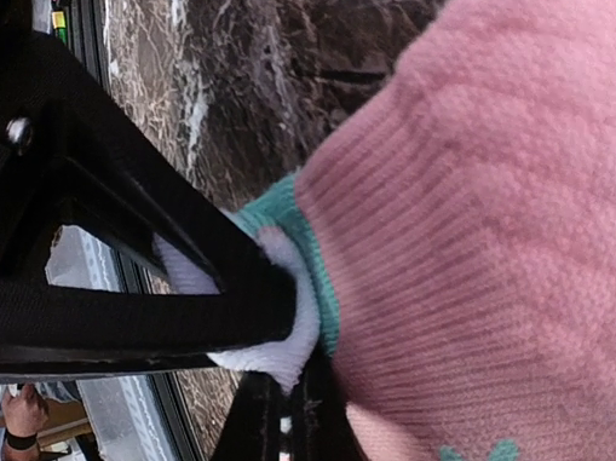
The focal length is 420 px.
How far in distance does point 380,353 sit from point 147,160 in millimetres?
58

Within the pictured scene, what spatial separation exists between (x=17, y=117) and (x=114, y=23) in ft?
0.496

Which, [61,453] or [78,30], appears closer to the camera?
[78,30]

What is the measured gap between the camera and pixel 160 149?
15.1cm

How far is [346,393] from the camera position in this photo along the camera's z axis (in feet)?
0.271

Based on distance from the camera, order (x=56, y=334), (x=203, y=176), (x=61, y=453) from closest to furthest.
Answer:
(x=56, y=334), (x=203, y=176), (x=61, y=453)

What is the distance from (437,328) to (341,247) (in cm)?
2.3

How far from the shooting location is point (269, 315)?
0.260ft

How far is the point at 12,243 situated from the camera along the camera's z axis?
0.078 metres

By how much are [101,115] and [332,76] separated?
47 mm

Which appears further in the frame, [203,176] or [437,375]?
[203,176]

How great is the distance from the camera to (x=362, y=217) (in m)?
0.073

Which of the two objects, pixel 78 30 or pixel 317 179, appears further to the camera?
pixel 78 30

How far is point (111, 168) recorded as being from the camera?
0.072 m

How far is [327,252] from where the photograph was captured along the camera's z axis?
0.080 m

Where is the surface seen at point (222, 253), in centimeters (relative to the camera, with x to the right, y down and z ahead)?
(-1.7, 0.4, 7.9)

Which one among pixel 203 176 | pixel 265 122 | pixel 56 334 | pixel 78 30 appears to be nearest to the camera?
pixel 56 334

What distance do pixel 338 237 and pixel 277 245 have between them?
1.4cm

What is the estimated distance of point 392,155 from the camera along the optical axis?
0.066m

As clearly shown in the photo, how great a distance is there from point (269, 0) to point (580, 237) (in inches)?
3.33

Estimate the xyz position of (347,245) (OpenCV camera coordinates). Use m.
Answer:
(0.007, 0.003, 0.077)

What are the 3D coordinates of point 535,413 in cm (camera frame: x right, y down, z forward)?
(3.5, 2.8, 5.3)

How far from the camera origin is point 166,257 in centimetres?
8.2
